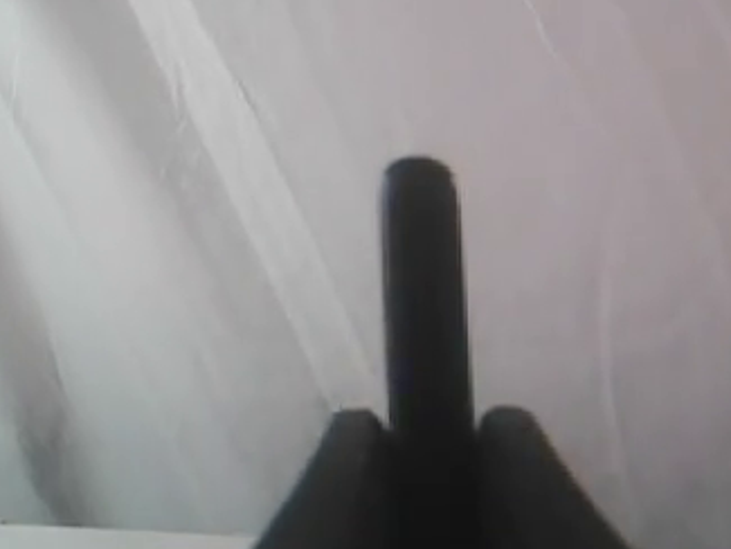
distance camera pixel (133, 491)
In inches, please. The camera is 41.6 in from pixel (133, 491).
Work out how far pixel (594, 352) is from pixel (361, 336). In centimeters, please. Straight line: 18.4 cm.
